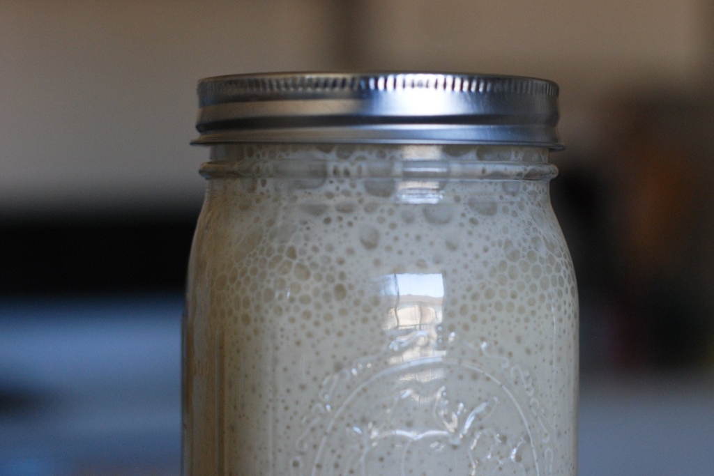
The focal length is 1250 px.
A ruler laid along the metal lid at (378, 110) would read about 87 mm.
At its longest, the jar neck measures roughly 87 mm.
